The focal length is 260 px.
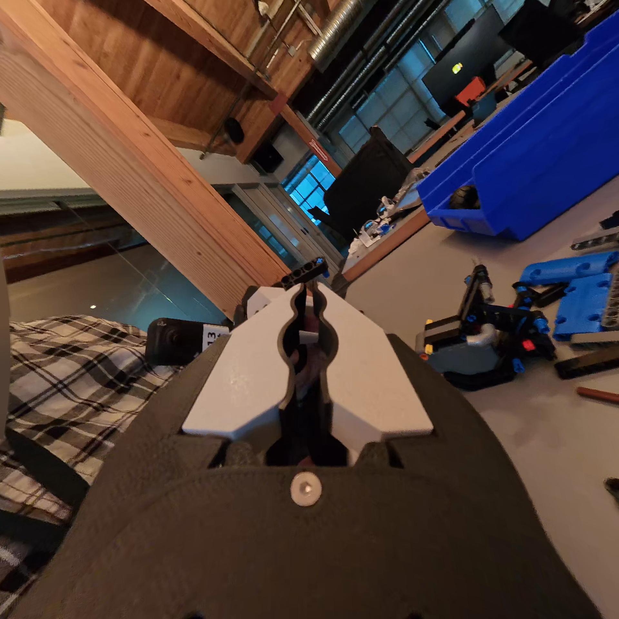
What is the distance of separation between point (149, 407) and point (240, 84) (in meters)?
5.50

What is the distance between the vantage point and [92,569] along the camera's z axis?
4.0 cm

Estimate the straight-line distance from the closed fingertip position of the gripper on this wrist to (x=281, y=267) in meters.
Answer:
0.63

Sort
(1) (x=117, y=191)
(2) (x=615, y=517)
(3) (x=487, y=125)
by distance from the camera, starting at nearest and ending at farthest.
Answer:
(2) (x=615, y=517) → (3) (x=487, y=125) → (1) (x=117, y=191)

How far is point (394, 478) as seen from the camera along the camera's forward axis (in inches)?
2.01

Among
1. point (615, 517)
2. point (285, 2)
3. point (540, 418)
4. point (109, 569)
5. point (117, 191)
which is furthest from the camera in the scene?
point (285, 2)

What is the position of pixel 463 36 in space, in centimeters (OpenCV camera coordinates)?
(273.8, -484.9, 460.9)

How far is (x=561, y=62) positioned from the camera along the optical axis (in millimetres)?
369

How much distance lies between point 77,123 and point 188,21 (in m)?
2.88

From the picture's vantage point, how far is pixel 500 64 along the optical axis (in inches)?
189.70

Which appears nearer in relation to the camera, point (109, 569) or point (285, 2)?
point (109, 569)

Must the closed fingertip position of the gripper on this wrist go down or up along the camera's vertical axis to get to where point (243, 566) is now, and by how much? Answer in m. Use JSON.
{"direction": "down", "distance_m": 0.055}

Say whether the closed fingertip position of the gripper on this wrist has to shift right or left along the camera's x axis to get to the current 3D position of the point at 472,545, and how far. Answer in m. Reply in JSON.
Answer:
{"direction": "right", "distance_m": 0.026}

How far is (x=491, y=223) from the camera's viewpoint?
27.7 cm

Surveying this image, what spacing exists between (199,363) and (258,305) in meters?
0.14

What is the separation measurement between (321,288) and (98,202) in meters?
2.93

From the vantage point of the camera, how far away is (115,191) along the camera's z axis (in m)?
0.64

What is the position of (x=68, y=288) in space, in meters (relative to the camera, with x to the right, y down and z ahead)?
(-1.539, -0.135, 1.660)

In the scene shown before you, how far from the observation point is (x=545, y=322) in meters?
0.15

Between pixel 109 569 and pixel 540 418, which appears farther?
pixel 540 418

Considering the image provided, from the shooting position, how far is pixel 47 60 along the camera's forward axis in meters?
0.55

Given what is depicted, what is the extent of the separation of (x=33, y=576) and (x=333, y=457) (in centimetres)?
19.5

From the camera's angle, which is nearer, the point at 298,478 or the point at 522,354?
the point at 298,478

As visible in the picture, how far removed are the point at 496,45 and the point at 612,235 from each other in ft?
23.00

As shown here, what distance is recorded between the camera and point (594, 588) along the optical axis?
0.10 m

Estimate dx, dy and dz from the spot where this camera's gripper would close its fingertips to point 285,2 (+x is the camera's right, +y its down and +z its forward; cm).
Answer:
(-31.8, -410.4, 333.1)

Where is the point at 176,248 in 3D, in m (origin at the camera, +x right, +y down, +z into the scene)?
(-0.346, -0.158, 0.674)
